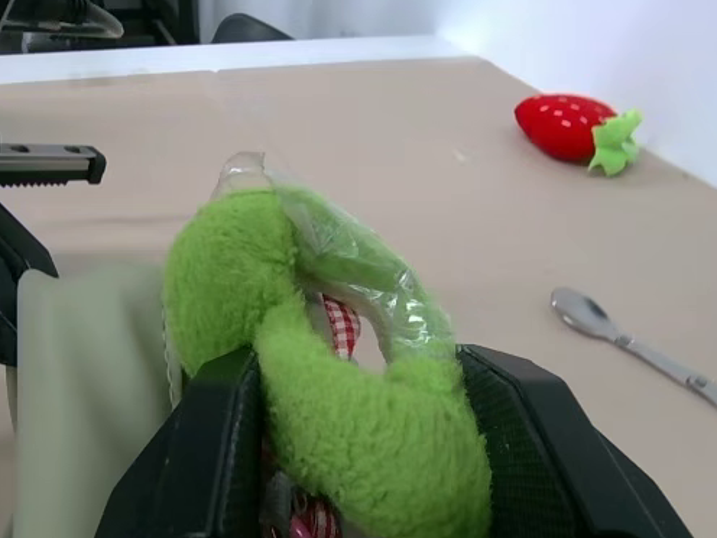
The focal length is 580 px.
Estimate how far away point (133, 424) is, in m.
0.105
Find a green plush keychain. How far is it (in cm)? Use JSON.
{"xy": [388, 443], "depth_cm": 7.2}
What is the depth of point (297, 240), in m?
0.095
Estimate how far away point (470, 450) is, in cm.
7.4
